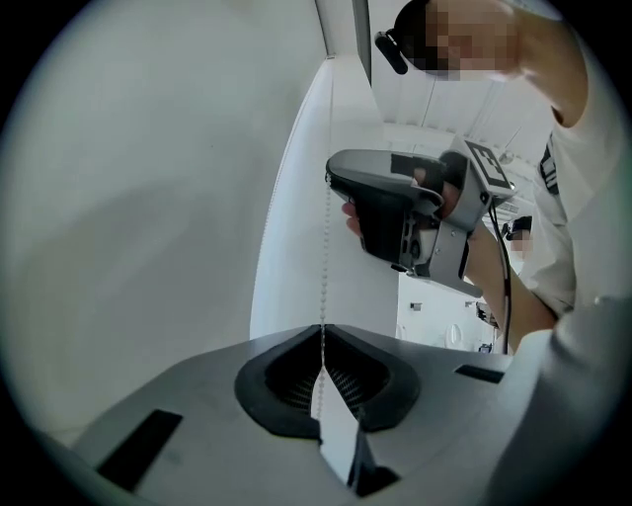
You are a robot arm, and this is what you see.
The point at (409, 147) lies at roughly 1423 mm from the camera.
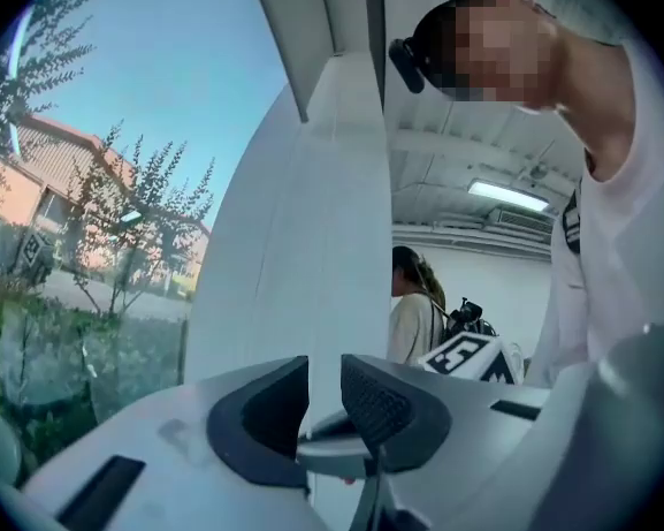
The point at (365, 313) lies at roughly 239 mm from the camera.
